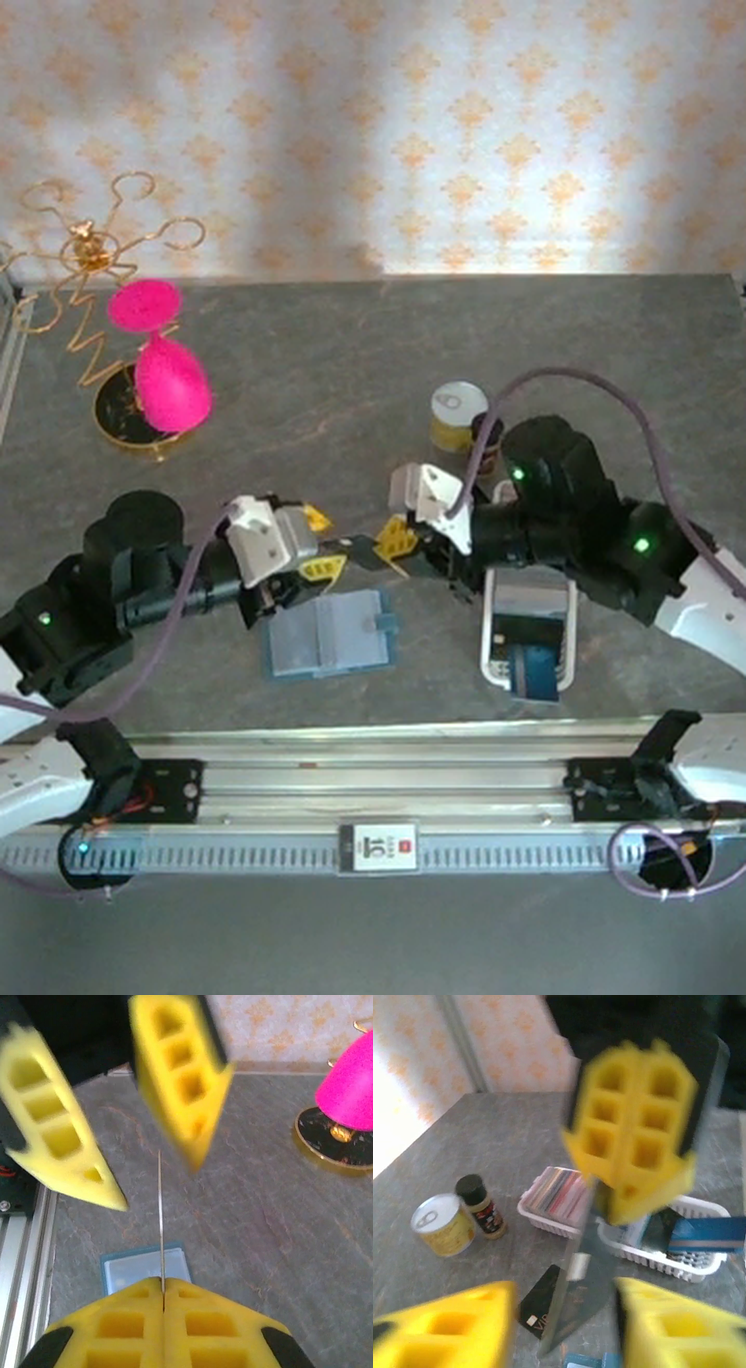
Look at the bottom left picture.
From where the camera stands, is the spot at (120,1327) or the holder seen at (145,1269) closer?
The spot at (120,1327)
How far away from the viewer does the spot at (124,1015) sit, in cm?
About 13 centimetres
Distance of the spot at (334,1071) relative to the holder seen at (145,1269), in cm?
About 31 centimetres
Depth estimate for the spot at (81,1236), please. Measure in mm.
About 383 millimetres
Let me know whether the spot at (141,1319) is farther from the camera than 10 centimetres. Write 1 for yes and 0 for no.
0
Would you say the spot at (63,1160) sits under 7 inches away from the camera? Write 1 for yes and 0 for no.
1
